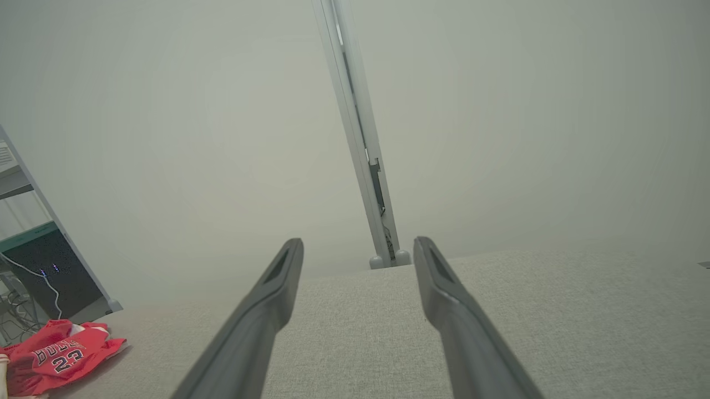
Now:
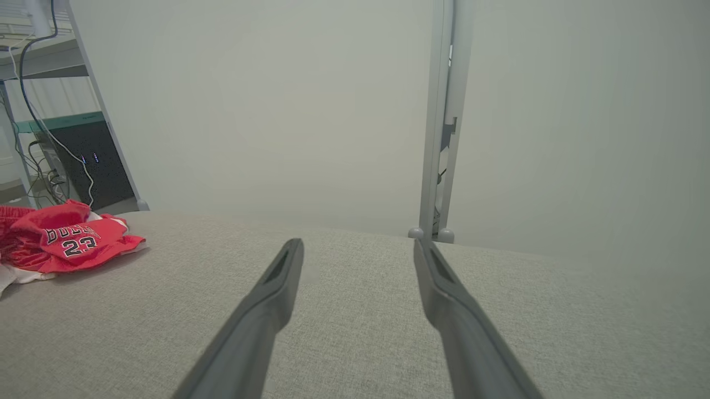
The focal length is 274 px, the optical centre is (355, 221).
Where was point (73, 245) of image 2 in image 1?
[62, 361]
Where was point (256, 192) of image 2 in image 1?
[223, 263]
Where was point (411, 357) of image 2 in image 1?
[359, 373]
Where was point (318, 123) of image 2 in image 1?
[264, 190]
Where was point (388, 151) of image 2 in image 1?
[331, 199]
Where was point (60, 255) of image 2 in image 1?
[51, 373]
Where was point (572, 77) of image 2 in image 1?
[455, 108]
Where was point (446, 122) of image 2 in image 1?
[370, 161]
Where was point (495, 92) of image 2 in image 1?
[401, 133]
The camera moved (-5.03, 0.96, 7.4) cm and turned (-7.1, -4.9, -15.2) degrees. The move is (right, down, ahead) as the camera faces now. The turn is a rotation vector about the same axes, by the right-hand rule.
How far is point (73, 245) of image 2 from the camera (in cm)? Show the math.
In image 1: (62, 361)
Lens distortion: too large to triangulate
Depth ≈ 32.6 cm
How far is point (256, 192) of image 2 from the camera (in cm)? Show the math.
In image 1: (223, 263)
Lens distortion: small
Without the rotation = (223, 263) rotated by (7.1, 4.9, 15.2) degrees = (249, 197)
Shift in x = 249 - 256 = -7 px, too small to triangulate
Depth ≈ 79.3 cm
